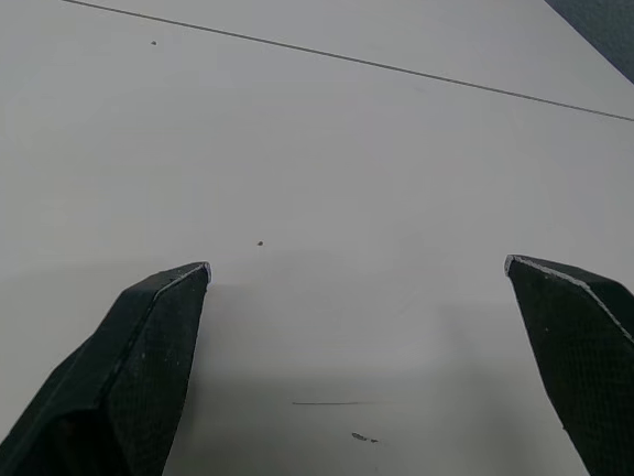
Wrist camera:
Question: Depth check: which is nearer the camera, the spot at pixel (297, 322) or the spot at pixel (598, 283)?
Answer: the spot at pixel (598, 283)

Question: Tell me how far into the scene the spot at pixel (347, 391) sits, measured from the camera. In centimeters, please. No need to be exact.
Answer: 11 cm

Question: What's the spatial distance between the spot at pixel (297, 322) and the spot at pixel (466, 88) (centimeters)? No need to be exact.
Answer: 18 cm

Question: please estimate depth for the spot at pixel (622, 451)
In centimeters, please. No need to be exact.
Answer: 6 cm

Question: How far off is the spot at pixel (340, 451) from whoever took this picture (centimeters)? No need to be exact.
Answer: 10 cm

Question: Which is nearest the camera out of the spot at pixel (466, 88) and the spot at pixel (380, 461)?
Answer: the spot at pixel (380, 461)

